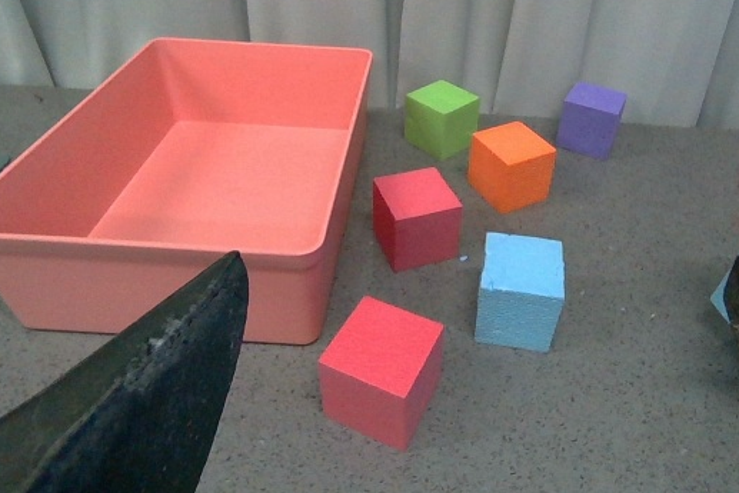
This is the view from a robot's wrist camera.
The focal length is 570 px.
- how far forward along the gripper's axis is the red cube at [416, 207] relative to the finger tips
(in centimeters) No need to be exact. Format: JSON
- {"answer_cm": 31}
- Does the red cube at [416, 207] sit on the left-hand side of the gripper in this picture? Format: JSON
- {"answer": true}
